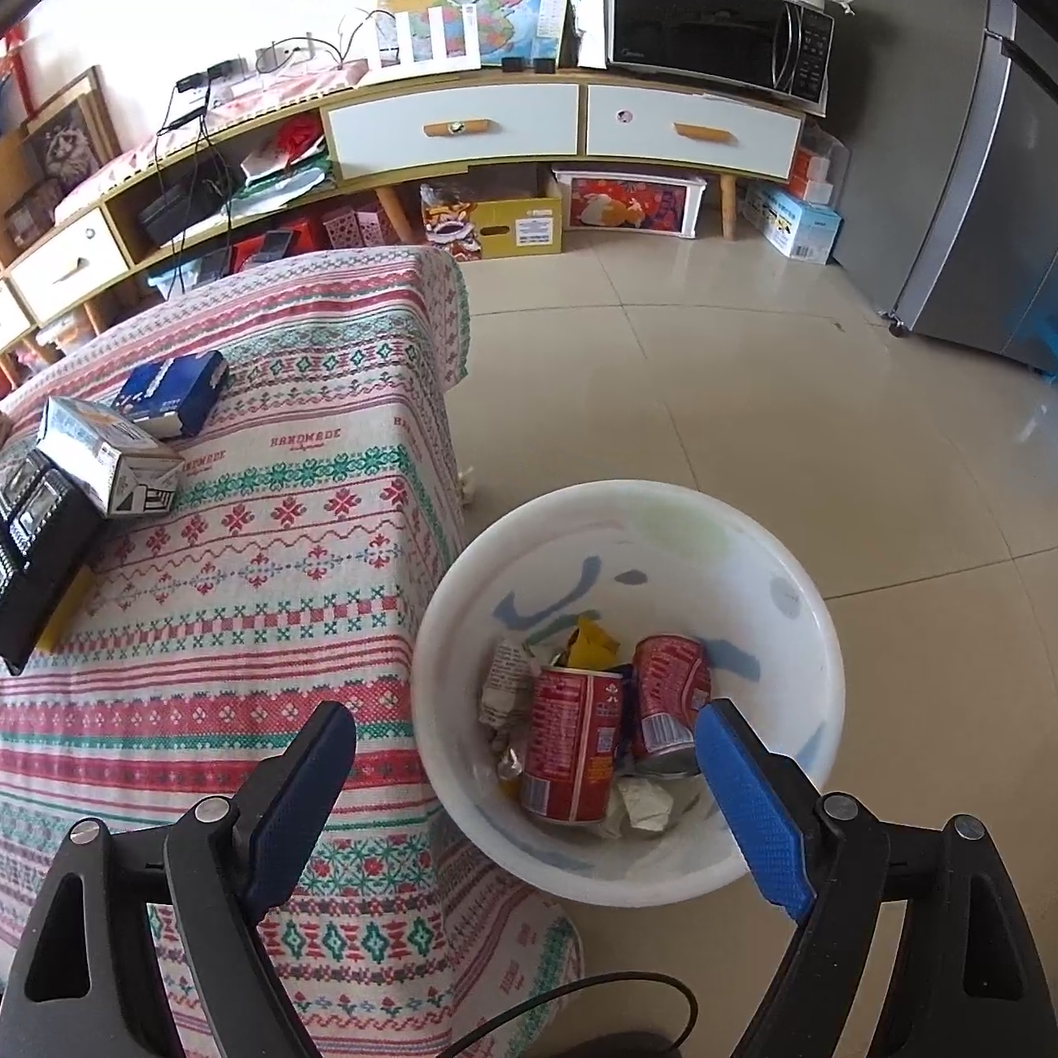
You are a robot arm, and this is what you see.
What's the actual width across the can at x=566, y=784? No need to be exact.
45mm
